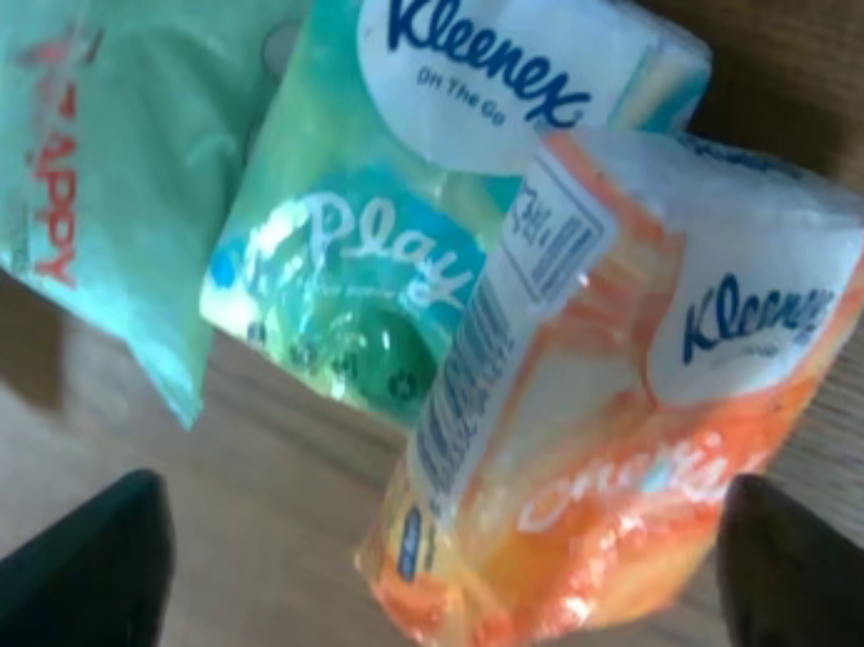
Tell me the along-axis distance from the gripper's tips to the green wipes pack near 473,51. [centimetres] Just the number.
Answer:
3.2
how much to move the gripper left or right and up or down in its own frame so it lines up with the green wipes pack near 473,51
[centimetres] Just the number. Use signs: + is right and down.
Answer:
(0.4, -4.8)
